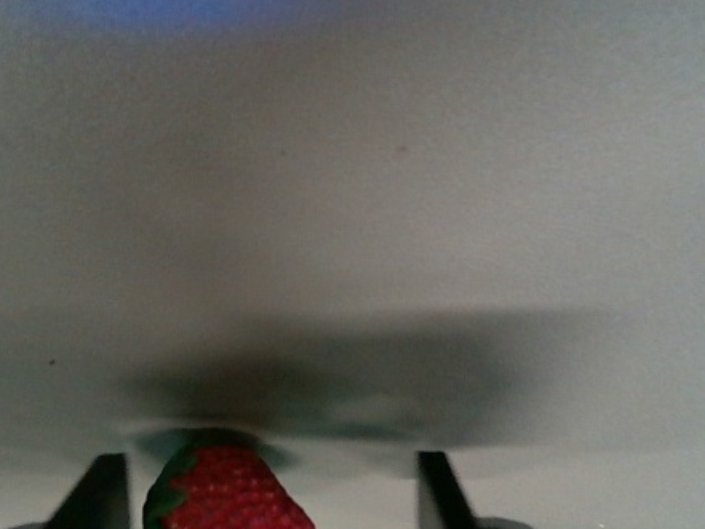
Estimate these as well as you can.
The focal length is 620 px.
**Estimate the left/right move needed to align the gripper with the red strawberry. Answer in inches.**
Around 0.4 inches left.

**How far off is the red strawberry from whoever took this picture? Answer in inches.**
It's 5.4 inches away.

